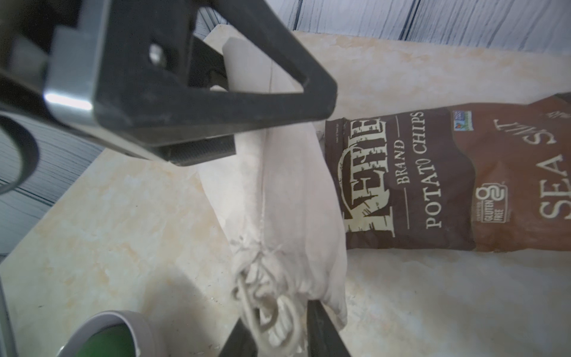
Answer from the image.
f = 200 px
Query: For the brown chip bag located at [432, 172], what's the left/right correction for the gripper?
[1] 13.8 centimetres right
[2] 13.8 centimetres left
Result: 1
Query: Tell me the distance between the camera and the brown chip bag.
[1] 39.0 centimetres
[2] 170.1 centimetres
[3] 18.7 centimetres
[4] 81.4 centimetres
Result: 3
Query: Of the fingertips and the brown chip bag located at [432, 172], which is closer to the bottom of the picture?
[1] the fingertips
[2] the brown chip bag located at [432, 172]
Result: 1
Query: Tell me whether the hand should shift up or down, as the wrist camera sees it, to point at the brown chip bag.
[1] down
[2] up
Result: 2
